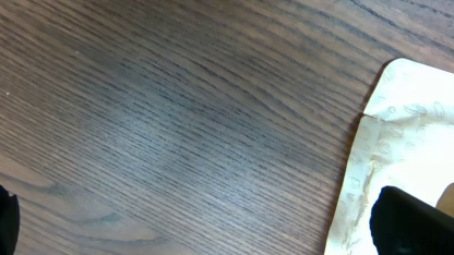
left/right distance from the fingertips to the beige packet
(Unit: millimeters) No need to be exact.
Right: 108 mm.
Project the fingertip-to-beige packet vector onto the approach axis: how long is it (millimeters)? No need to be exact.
50 mm.
